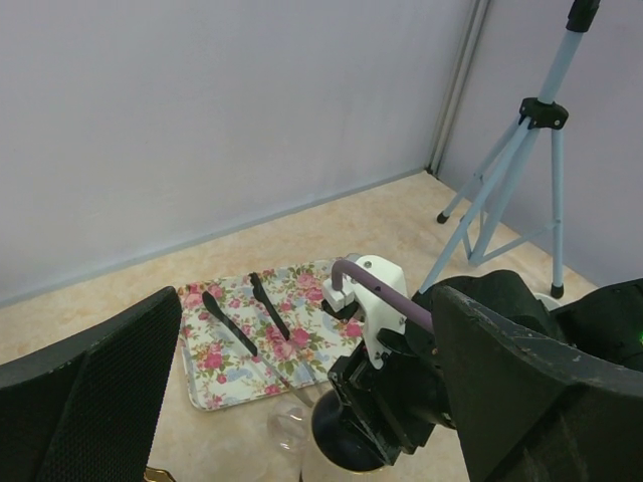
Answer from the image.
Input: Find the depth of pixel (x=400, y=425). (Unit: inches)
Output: 13.0 inches
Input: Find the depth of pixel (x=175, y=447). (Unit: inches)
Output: 19.1 inches
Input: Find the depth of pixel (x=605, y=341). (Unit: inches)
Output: 10.1 inches
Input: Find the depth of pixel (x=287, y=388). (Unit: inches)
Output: 21.8 inches
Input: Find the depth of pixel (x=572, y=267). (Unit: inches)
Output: 33.8 inches
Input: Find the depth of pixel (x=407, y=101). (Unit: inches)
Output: 35.8 inches
